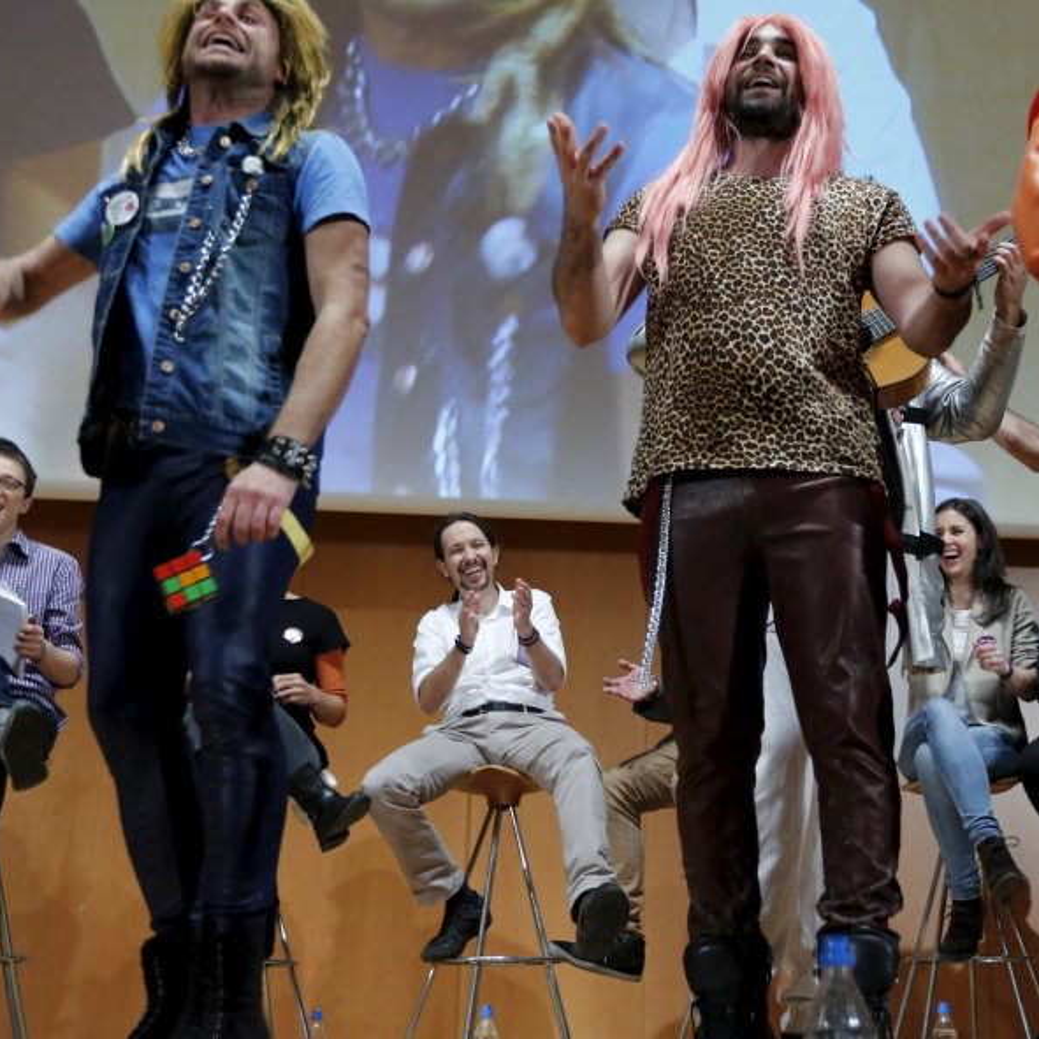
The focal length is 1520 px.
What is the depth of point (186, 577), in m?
1.88
